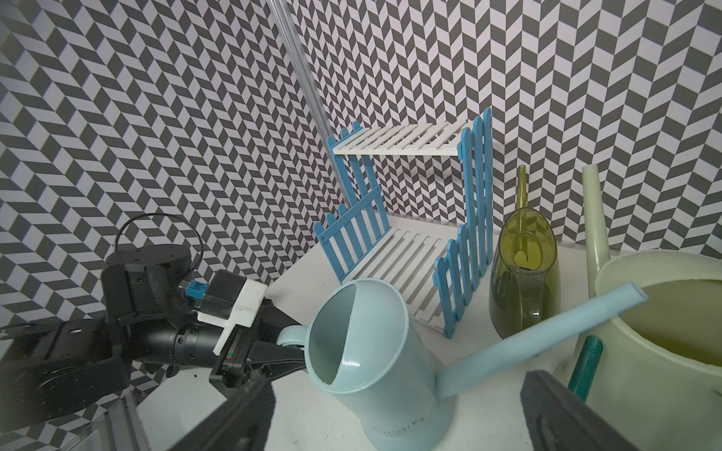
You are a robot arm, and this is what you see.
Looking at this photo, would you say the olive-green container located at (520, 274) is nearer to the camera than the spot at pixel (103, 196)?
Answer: Yes
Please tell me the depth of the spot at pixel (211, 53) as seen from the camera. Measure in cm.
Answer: 60.6 cm
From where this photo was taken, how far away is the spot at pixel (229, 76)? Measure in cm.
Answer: 64.0 cm
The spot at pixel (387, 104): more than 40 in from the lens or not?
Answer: No
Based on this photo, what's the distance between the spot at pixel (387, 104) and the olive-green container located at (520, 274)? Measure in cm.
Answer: 46.2 cm
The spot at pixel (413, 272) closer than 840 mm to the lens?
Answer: Yes
